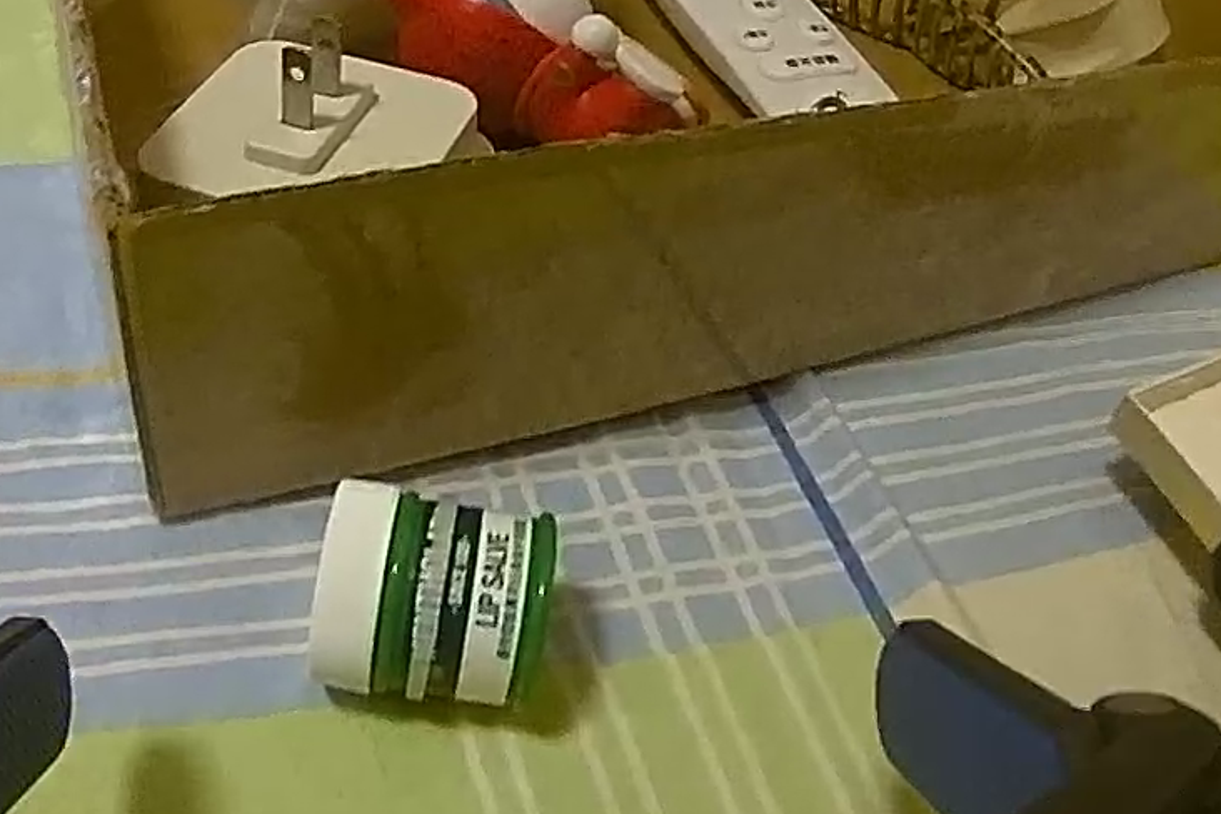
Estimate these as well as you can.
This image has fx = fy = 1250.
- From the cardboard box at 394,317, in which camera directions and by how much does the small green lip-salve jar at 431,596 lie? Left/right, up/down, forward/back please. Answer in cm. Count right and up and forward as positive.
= [0.6, -3.8, -2.0]
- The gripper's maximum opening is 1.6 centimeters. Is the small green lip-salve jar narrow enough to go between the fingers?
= No.
